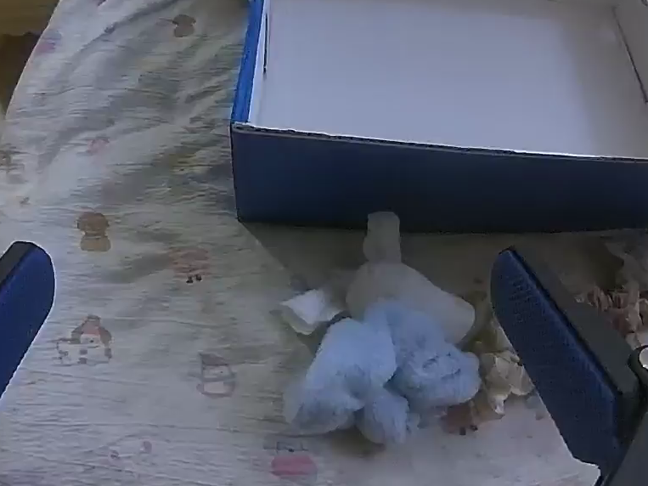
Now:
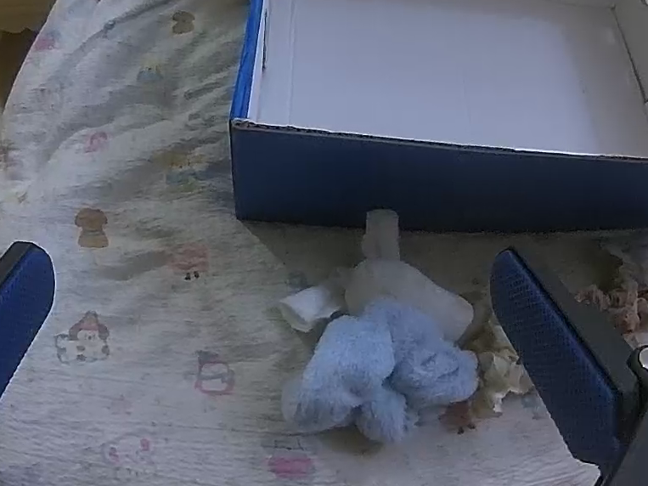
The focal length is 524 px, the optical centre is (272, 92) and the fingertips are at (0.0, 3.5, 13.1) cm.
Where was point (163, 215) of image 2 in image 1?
[164, 218]
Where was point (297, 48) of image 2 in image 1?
[298, 50]
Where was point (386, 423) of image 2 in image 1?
[387, 425]
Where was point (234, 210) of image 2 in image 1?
[236, 212]
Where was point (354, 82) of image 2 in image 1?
[355, 76]
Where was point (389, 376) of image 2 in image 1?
[391, 378]
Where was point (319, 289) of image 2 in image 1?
[321, 291]
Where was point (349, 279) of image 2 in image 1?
[351, 282]
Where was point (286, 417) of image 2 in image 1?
[288, 419]
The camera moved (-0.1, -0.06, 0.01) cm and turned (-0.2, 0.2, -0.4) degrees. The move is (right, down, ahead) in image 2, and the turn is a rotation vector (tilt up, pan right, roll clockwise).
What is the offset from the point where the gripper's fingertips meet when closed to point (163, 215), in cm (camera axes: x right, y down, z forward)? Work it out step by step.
Same point in image 1: (164, 218)
Lens distortion: small
With the camera's turn undone = (164, 218) rotated by (0.2, -0.2, 0.4) degrees = (161, 215)
Disparity in x = 161 - 163 = -2 px, too small to triangulate
Depth by eye ≈ 29.8 cm
Right of the camera ≈ -6.4 cm
Down from the camera ≈ 7.2 cm
From the fingertips = (right, down, depth) - fingertips = (-6.4, 7.2, 29.8) - (0.0, 3.5, 13.1) = (-6.4, 3.7, 16.7) cm
Between the fingers? no
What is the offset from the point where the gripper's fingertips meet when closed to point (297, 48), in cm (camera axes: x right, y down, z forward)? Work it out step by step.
Same point in image 1: (298, 50)
Lens distortion: small
With the camera's turn undone = (298, 50) rotated by (0.2, -0.2, 0.4) degrees = (296, 48)
Disparity in x = 296 - 297 = -1 px, too small to triangulate
Depth by eye ≈ 37.9 cm
Right of the camera = (x - centre x) × depth / focal length = (297 - 272) × 37.9 / 524 = 1.8 cm
Down from the camera = (y - centre y) × depth / focal length = (48 - 92) × 37.9 / 524 = -3.2 cm
From the fingertips = (right, down, depth) - fingertips = (1.8, -3.2, 37.9) - (0.0, 3.5, 13.1) = (1.8, -6.7, 24.8) cm
Between the fingers? no
